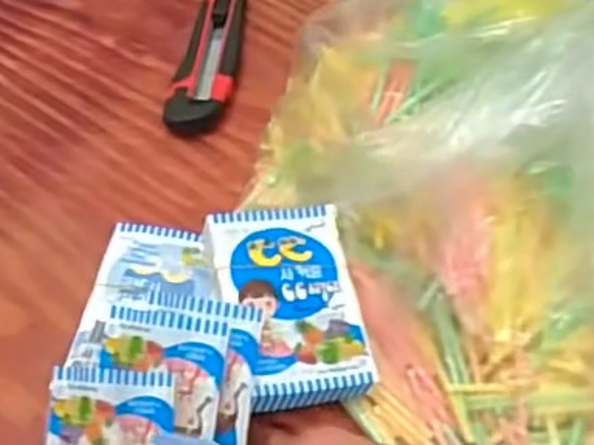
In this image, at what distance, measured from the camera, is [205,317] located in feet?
1.385

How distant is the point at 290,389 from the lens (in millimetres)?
421

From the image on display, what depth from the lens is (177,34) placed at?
61.5cm

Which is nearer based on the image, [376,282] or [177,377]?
[177,377]

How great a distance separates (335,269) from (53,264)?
164 millimetres

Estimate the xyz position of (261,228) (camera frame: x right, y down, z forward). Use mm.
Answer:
(-19, 3, 464)

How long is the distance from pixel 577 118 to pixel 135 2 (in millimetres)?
358

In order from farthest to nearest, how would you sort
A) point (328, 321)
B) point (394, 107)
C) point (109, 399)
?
1. point (394, 107)
2. point (328, 321)
3. point (109, 399)

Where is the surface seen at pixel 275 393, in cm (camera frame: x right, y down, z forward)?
(-1.1, 8.3, 41.9)

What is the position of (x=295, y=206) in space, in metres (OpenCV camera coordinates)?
(-0.001, -0.008, 0.481)

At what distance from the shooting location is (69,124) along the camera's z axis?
1.831ft

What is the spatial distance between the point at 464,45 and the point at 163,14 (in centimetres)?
23.5

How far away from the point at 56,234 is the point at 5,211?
0.126ft

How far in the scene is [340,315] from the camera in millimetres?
447

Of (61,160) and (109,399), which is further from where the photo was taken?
(61,160)

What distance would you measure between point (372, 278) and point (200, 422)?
12.5 cm

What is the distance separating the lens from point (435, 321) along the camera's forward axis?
45.8cm

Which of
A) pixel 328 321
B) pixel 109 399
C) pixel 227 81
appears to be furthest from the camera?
pixel 227 81

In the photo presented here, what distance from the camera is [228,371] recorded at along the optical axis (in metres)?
0.414

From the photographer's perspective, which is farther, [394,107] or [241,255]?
[394,107]

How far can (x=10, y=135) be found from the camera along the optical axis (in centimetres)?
55.1

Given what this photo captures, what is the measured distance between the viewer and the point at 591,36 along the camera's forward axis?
0.420 meters

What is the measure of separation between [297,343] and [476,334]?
0.299 feet
